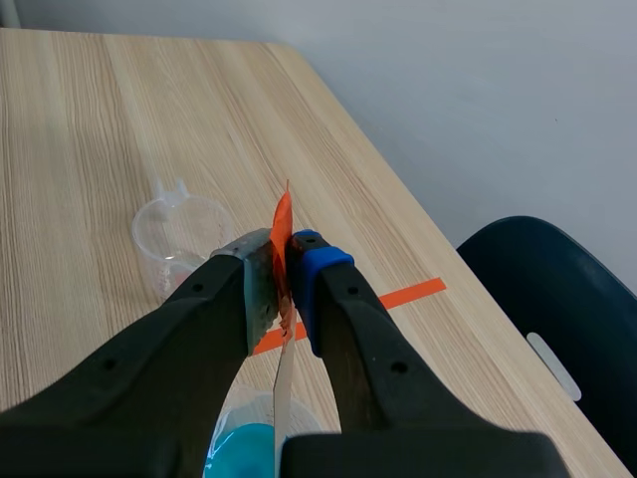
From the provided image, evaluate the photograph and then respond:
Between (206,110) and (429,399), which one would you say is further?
(206,110)

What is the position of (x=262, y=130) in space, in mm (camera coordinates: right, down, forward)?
(-105, -179, 660)

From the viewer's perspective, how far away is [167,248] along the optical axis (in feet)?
1.527

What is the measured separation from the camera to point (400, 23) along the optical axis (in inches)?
32.28

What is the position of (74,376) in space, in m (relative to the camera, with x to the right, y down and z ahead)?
(-0.040, 0.022, 0.061)

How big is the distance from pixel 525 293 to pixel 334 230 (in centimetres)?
31.3

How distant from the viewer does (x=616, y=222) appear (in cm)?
111.0

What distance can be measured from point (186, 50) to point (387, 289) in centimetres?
60.7

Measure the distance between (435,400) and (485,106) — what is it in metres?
0.988

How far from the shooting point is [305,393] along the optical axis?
402 mm

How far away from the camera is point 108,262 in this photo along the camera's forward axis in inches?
17.03

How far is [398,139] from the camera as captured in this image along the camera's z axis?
1017 mm

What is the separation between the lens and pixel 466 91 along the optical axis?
2.953 feet

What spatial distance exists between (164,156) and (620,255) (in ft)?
4.365

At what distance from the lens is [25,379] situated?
34.0 centimetres

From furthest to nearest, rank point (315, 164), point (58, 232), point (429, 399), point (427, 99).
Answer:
1. point (427, 99)
2. point (315, 164)
3. point (58, 232)
4. point (429, 399)

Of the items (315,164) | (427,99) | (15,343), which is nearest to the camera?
(15,343)

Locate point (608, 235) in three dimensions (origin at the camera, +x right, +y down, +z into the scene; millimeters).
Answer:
(847, -4, 1146)

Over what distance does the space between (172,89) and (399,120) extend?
1.806 feet

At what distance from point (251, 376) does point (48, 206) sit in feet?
1.033

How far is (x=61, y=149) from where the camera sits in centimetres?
51.3

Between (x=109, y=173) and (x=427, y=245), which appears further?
(x=427, y=245)

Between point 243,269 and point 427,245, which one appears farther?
point 427,245
